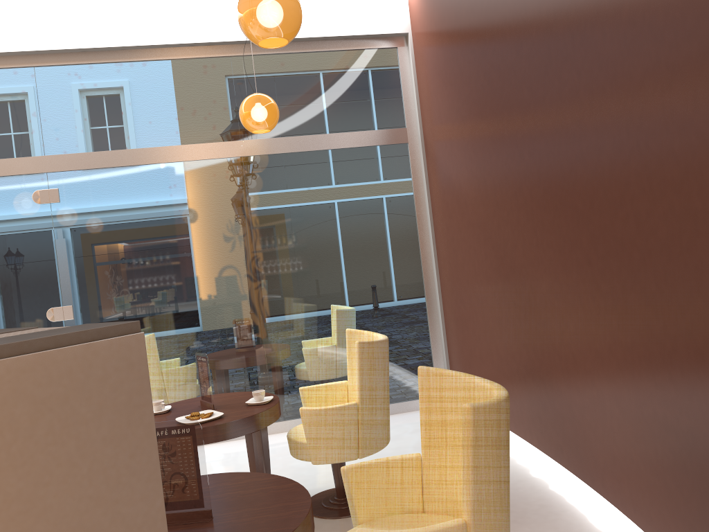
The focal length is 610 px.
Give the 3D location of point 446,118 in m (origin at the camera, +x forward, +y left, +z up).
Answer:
(5.04, -0.76, 1.21)

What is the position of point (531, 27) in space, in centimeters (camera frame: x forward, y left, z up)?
(340, -98, 132)

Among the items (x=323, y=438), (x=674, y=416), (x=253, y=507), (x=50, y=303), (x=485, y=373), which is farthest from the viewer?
(x=50, y=303)

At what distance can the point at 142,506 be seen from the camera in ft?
1.82

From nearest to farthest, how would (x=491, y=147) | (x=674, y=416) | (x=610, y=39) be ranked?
(x=674, y=416) < (x=610, y=39) < (x=491, y=147)

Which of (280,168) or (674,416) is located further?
(280,168)

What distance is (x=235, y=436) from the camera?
131 inches

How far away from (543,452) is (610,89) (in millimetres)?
2361

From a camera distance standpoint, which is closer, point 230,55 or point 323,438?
point 323,438

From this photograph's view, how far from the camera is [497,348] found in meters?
4.54

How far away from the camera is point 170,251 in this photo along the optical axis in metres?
5.37

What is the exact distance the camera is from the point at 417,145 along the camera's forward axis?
5.77 metres

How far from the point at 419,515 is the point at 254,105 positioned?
3122 millimetres

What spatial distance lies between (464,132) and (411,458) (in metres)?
2.95

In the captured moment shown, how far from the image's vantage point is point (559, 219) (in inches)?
131

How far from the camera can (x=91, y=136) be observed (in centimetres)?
526

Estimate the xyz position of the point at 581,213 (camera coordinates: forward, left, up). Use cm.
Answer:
(305, -113, 26)

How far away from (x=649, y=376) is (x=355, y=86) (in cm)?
397

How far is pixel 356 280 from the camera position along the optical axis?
5662 millimetres

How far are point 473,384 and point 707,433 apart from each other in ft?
2.67

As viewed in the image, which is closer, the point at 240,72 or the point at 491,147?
the point at 491,147

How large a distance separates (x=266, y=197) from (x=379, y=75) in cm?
156

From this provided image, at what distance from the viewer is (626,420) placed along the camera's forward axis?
282 centimetres
